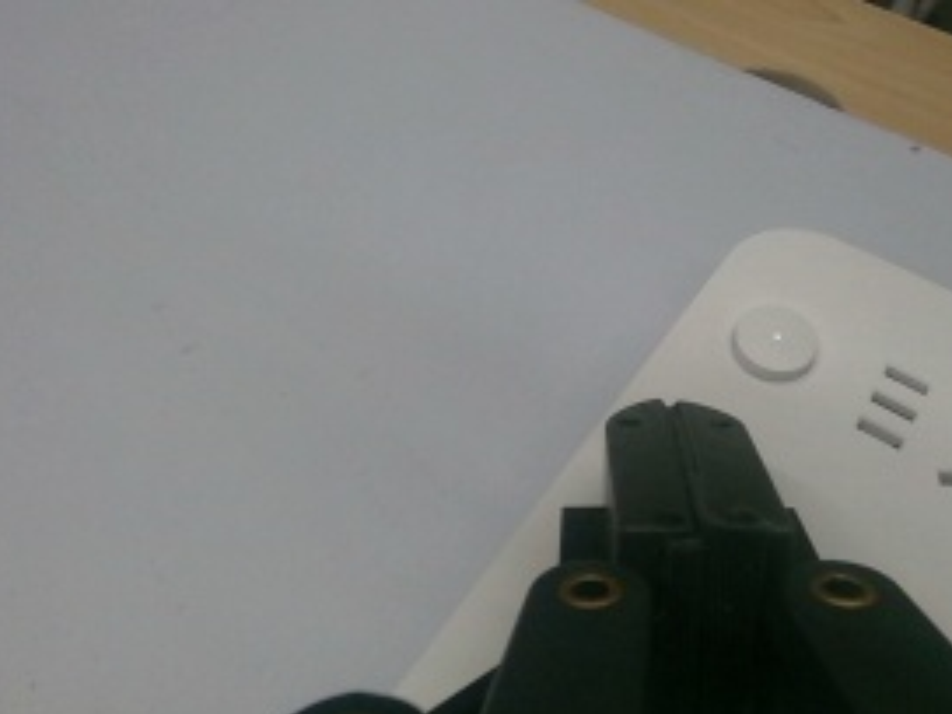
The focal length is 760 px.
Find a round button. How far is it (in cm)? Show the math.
Location: (771, 330)
Opposite edges: (733, 343), (817, 343)
Size in the image = 817 - 733 = 84 px
Real size ≈ 1.5 cm
Distance from the camera = focal length * real size / size in the image = 760 * 1.5 / 84 = 13.6 cm
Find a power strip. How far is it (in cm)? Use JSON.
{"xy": [901, 397], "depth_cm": 12.8}
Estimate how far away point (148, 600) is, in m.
0.130
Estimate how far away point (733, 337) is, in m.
0.131
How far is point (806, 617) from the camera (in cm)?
6.6
